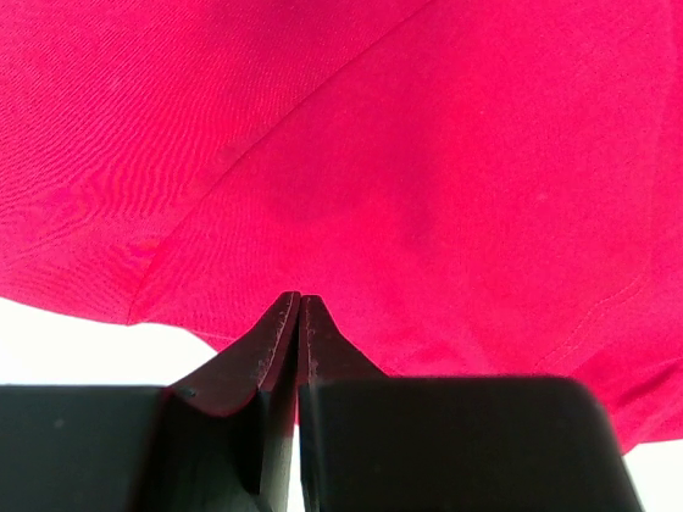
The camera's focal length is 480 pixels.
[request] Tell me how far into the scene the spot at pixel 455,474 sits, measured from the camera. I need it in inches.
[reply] 1.2
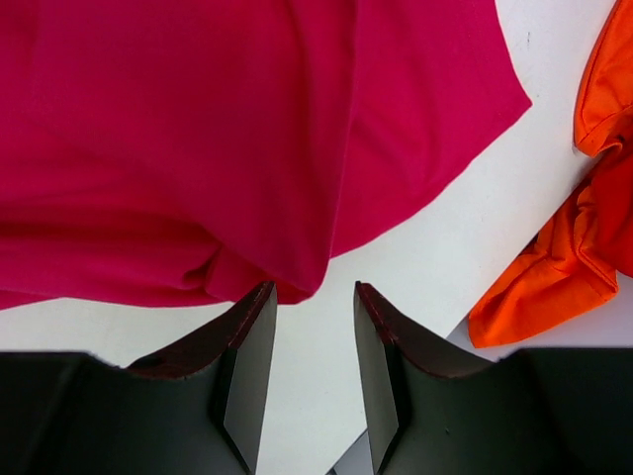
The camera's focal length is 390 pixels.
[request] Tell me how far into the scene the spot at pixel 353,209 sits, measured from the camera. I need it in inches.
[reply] 9.9
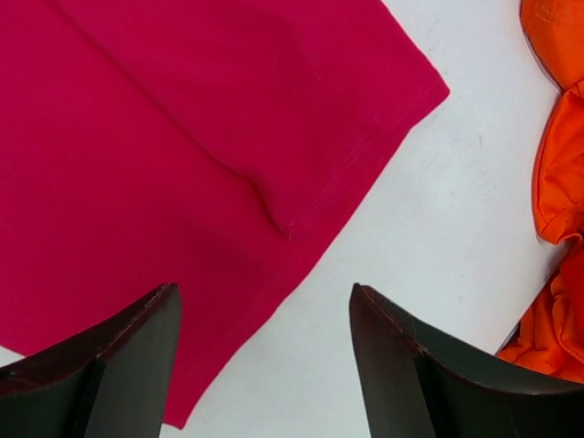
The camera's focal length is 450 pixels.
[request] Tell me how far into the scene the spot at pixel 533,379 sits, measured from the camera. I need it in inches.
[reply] 2.8
